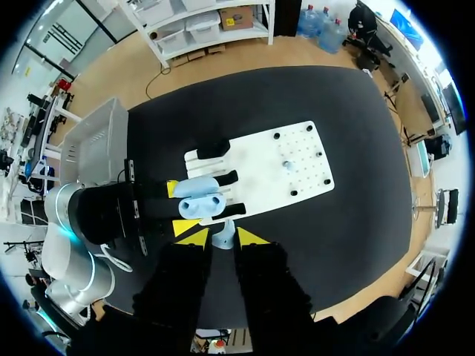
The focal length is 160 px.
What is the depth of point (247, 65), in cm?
119.7
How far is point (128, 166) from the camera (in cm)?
18.7
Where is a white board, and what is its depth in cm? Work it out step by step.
Position in the image: (266, 185)
Edges: (248, 135), (270, 210)
Apparent size = √((270 - 248)² + (210 - 135)²) = 78 px
True size ≈ 15.7 cm
Depth = focal length · true size / apparent size = 160 · 15.7 / 78 = 32.2 cm
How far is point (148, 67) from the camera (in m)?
1.374
